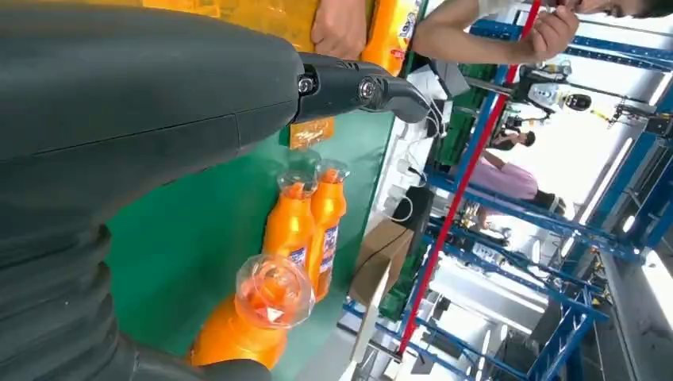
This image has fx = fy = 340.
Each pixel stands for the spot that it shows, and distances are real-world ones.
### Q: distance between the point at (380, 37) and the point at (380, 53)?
25mm

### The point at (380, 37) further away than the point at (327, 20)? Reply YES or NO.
YES

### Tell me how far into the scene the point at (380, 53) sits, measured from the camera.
576mm

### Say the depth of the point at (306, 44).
475mm

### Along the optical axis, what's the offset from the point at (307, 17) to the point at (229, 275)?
75mm

